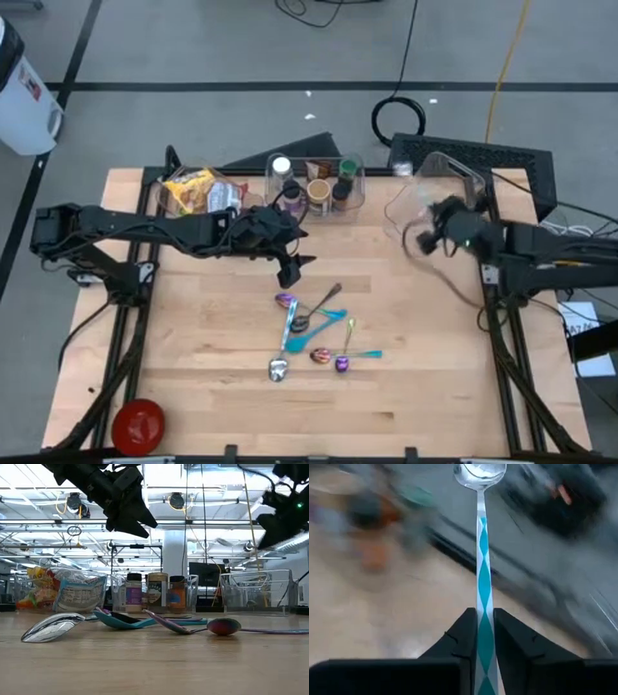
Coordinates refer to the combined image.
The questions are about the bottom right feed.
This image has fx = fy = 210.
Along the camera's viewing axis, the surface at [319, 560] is 31.8 centimeters out.
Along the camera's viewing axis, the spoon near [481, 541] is 13.0 centimeters out.
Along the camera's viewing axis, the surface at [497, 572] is 36.3 centimeters out.
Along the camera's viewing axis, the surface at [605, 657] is 30.5 centimeters out.
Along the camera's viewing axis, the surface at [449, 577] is 35.4 centimeters out.
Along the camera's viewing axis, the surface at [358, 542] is 29.4 centimeters out.
